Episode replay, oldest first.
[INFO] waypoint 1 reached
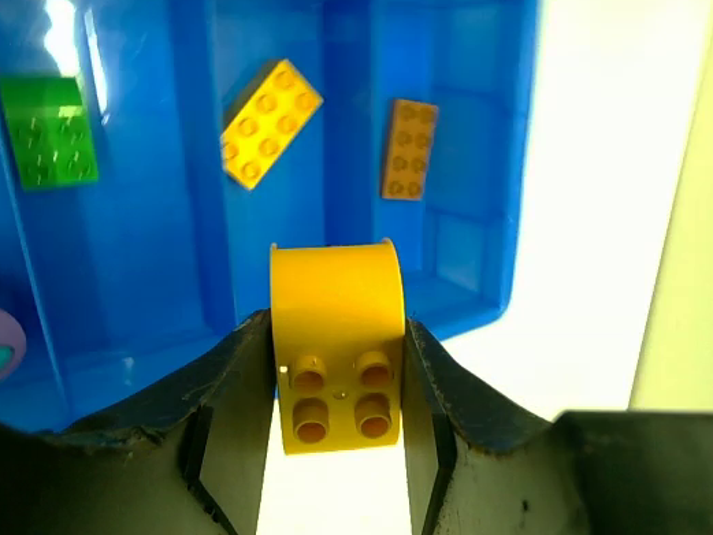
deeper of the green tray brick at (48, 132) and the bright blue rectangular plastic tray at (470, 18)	The bright blue rectangular plastic tray
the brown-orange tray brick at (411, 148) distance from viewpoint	35.0 cm
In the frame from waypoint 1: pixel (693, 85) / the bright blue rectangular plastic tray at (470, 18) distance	36.1 cm
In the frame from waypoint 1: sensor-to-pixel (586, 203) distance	49.7 cm
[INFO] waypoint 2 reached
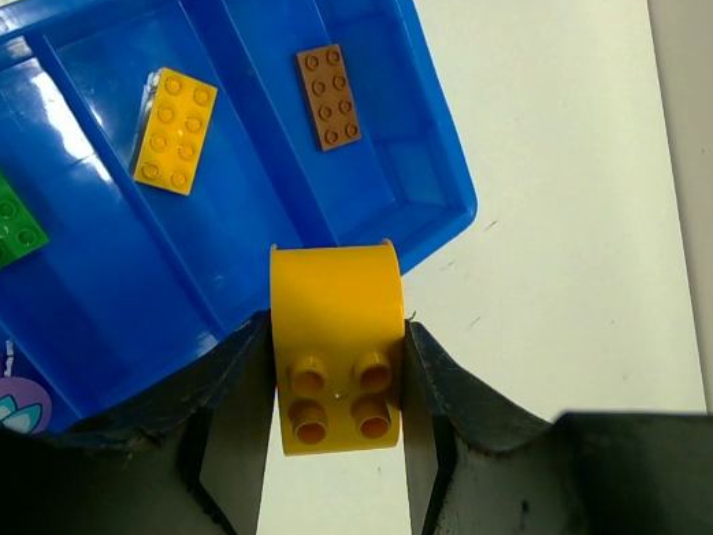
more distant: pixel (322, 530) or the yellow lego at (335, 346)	Pixel (322, 530)
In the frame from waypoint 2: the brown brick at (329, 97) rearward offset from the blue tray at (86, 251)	4.8 cm
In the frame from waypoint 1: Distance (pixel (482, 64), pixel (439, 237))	11.7 cm
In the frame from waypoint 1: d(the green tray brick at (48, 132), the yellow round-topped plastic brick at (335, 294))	17.8 cm
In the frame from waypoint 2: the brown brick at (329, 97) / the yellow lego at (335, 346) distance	25.9 cm
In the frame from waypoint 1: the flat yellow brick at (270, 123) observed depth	28.3 cm
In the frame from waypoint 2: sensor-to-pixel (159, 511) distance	6.2 cm
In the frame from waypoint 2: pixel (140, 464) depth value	5.7 cm
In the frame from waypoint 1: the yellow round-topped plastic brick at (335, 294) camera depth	12.6 cm
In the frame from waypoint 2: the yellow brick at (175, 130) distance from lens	29.6 cm
